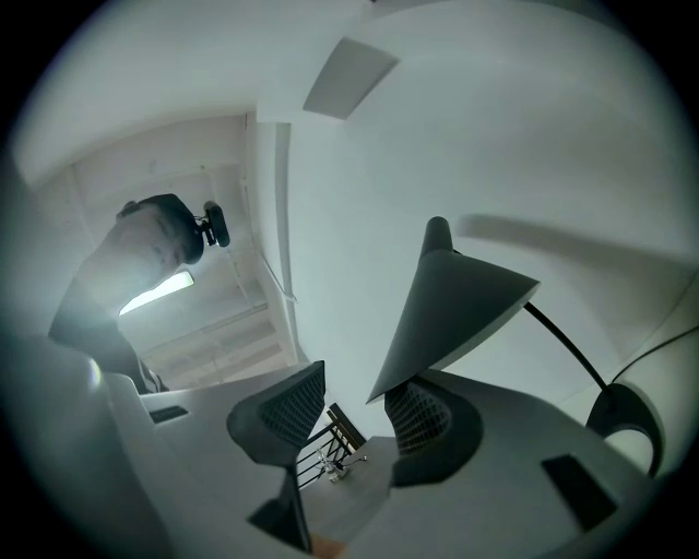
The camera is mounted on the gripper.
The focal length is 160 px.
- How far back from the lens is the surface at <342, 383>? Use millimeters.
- I'd say 1175 millimeters.
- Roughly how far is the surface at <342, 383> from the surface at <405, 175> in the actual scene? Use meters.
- Just about 1.385 meters.
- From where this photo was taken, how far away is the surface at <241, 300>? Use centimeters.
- Close to 221.4 centimeters.
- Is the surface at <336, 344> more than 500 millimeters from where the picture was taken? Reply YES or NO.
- YES.
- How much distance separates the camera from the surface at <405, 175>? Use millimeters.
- Depth: 317 millimeters.
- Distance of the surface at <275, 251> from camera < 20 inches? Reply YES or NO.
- NO.
